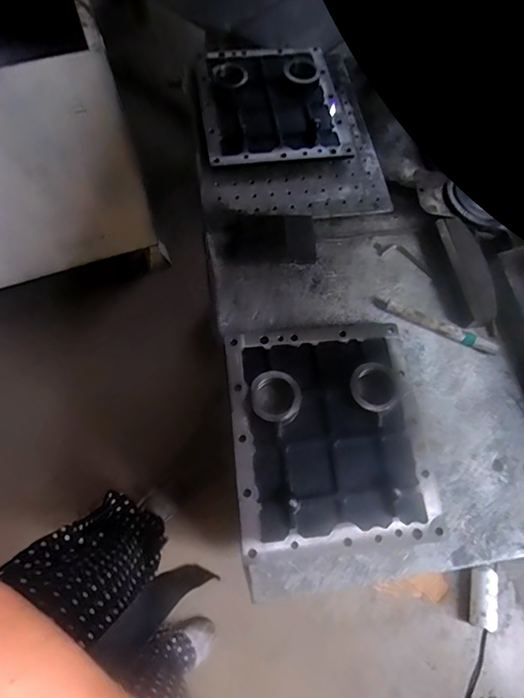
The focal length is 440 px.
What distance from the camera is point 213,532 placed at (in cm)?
118.7

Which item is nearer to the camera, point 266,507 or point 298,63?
point 266,507

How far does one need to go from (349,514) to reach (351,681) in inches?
34.74

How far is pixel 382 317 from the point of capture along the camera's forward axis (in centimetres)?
56.6

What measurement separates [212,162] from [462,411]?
47.0 centimetres

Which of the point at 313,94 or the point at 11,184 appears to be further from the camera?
the point at 11,184

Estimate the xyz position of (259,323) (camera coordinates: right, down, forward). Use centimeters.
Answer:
(-0.3, -3.1, 55.5)

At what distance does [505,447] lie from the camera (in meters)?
0.502

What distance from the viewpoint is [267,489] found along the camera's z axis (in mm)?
464

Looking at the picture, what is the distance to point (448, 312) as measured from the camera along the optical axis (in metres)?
0.570

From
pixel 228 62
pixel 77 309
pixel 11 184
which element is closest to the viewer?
pixel 228 62

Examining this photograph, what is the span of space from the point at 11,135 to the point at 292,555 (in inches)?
38.46

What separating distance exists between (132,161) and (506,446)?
3.694 ft

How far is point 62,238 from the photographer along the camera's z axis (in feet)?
4.066

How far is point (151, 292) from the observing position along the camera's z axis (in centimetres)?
145.1

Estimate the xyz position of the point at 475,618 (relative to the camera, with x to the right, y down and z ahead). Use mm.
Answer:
(517, 651, 1072)

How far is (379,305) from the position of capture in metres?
0.574

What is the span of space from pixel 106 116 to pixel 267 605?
128.0 centimetres

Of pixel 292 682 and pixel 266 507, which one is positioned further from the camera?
pixel 292 682

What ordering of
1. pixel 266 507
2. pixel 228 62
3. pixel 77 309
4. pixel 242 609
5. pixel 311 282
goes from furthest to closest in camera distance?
pixel 77 309 → pixel 242 609 → pixel 228 62 → pixel 311 282 → pixel 266 507

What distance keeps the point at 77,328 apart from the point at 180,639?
3.244ft

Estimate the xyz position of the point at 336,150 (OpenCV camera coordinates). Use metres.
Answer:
(0.109, -0.294, 0.653)

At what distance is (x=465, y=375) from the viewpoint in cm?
53.7
